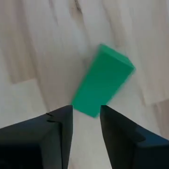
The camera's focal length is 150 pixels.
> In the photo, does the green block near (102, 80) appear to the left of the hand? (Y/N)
N.
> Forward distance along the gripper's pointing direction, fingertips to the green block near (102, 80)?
Along the gripper's pointing direction, the green block near (102, 80) lies ahead of the fingertips by 2.5 cm.
